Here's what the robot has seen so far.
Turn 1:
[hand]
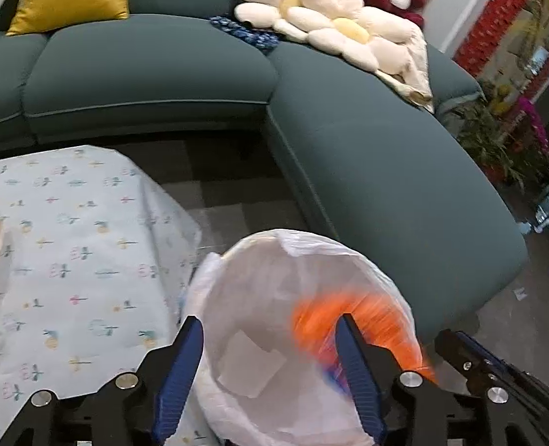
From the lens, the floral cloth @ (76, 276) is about 26.0 cm away.
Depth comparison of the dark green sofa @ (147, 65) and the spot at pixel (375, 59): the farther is the spot at pixel (375, 59).
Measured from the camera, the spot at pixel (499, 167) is 137.5 cm away.
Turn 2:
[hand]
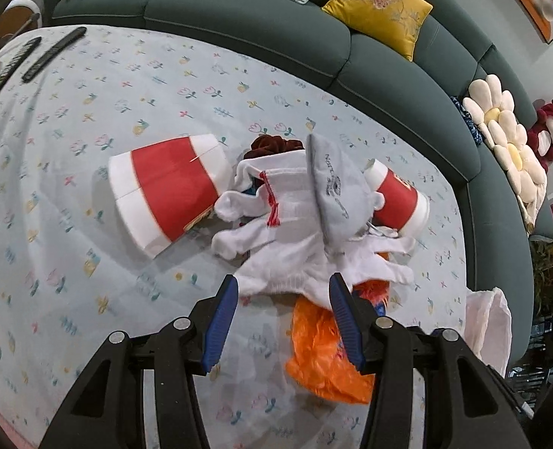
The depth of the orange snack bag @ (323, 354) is 15.0 cm.
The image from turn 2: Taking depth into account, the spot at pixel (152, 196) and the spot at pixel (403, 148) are 36.4 cm apart.
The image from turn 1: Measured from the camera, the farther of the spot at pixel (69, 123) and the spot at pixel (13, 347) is the spot at pixel (69, 123).
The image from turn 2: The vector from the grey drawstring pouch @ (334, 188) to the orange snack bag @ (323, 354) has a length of 12.2 cm.
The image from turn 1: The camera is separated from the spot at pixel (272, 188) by 110.5 cm.
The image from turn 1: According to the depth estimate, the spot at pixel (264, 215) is 101.4 cm from the camera.
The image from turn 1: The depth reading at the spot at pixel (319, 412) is 37.9 cm.
